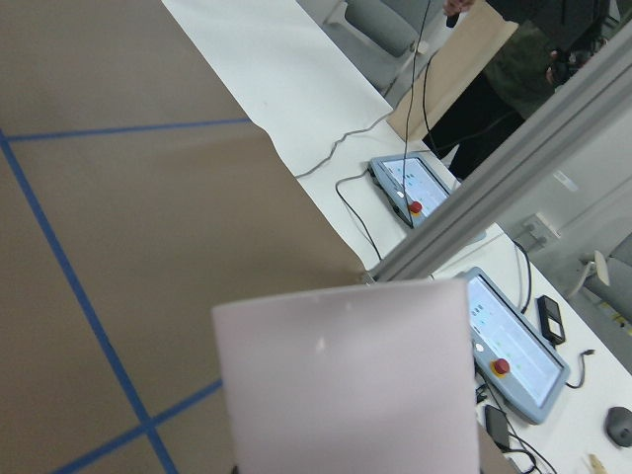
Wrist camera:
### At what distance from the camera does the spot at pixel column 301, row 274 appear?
approx. 66.9 centimeters

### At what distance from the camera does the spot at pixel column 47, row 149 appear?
approx. 58.8 centimeters

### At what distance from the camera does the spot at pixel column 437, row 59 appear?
approx. 120.0 centimeters

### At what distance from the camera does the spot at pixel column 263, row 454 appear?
approx. 10.2 centimeters

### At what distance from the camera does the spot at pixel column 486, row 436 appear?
approx. 64.8 centimeters

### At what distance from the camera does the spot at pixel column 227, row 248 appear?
approx. 63.2 centimeters

